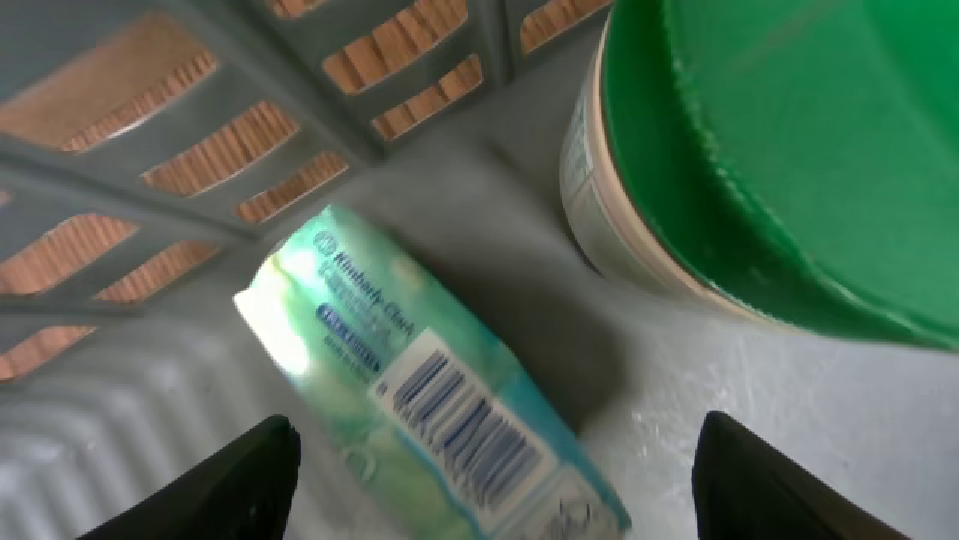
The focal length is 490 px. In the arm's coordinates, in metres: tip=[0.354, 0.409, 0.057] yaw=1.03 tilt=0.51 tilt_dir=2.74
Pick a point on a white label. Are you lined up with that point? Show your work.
White label: at (495, 459)
Going straight down, the gripper lands at: (476, 443)
Offset right in the picture ≈ 0.005 m
Offset up in the picture ≈ 0.002 m
Picture right, in the arm's axes = (cos(yaw), sin(yaw)) = (cos(1.03), sin(1.03)) = (0.515, 0.857)
Picture up, in the arm's axes = (-sin(yaw), cos(yaw)) = (-0.857, 0.515)
Move = offset right · picture right + offset up · picture up = 0.005 · (0.515, 0.857) + 0.002 · (-0.857, 0.515) = (0.001, 0.005) m
Goal = tip + move = (0.354, 0.409) + (0.001, 0.005) = (0.355, 0.414) m
Length of the move = √(0.001² + 0.005²) = 0.005 m
Lined up (within 0.02 m)? 0.005 < 0.02, so yes
